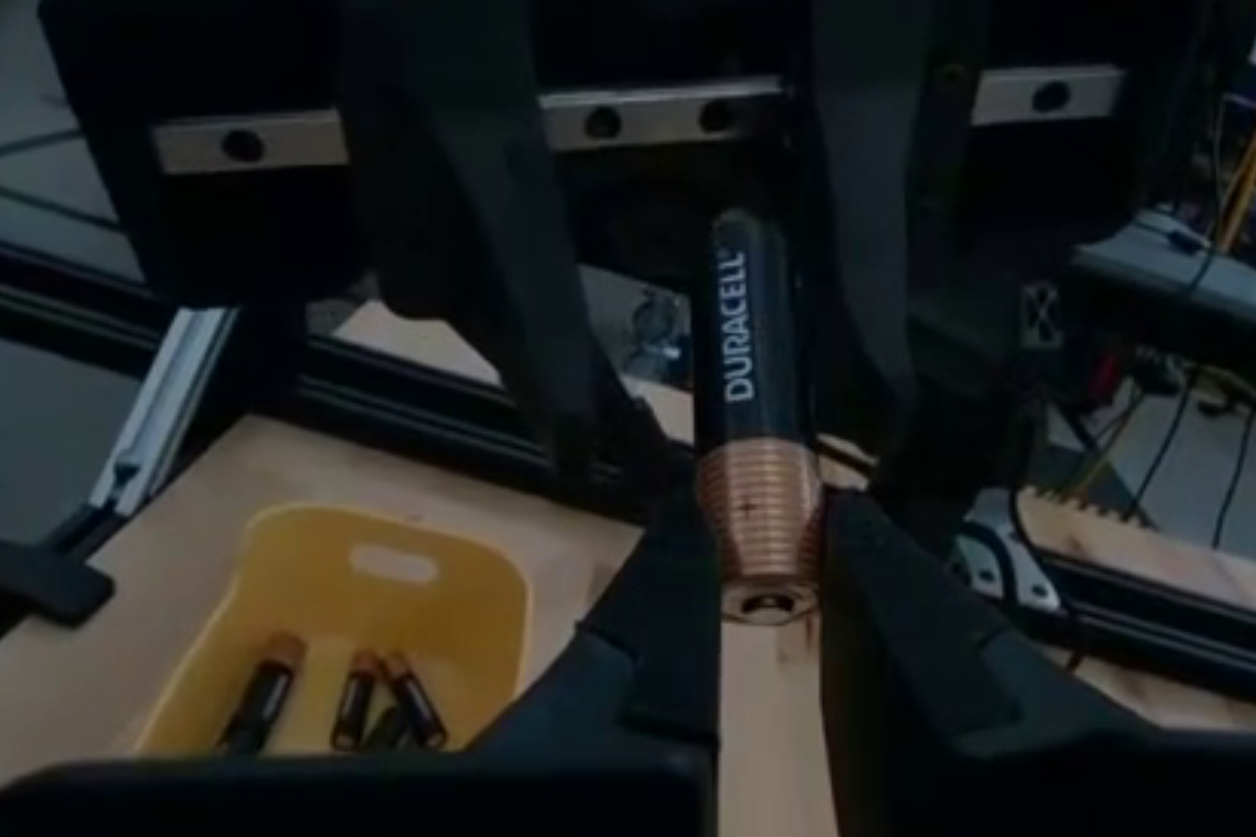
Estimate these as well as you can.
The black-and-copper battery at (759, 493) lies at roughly 4 inches from the camera.
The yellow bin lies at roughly 15 inches from the camera.
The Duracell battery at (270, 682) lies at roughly 13 inches from the camera.
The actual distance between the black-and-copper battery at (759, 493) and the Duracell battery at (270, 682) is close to 12 inches.
